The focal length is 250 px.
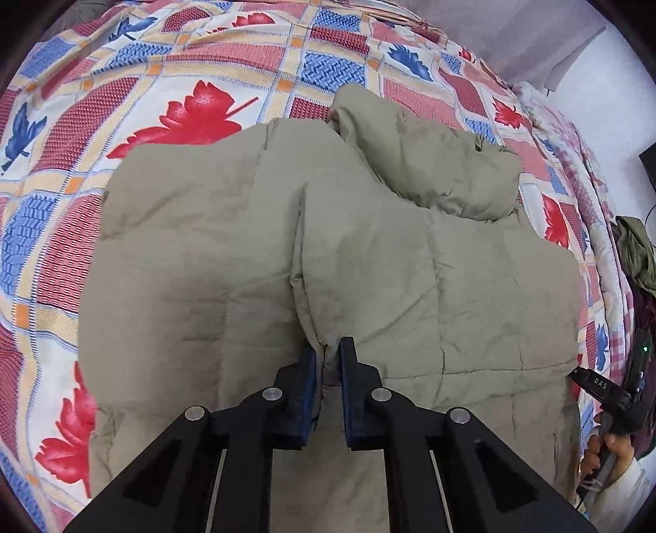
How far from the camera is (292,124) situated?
179 millimetres

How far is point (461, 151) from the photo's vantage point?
213 mm

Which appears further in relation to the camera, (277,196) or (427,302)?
(427,302)

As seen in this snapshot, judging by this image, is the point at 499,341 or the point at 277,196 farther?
the point at 499,341

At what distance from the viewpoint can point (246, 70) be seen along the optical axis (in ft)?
0.676

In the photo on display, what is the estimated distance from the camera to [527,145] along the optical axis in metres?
0.369

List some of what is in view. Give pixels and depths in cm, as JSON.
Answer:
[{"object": "quilt", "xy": [197, 82], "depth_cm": 18.9}]

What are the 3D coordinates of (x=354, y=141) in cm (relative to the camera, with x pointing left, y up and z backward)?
(-2.1, 12.0, -19.5)

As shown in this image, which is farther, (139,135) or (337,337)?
(139,135)

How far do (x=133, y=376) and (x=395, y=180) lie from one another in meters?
0.229

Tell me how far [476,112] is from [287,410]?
55.3 cm

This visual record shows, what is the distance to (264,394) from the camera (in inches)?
3.03

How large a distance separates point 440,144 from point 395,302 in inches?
6.50

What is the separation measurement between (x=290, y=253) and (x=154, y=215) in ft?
0.287

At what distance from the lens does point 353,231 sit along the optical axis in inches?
6.13

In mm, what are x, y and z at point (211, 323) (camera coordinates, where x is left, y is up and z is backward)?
(58, -21, -112)

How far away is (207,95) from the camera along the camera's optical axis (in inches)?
7.76

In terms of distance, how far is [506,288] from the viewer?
0.200 meters
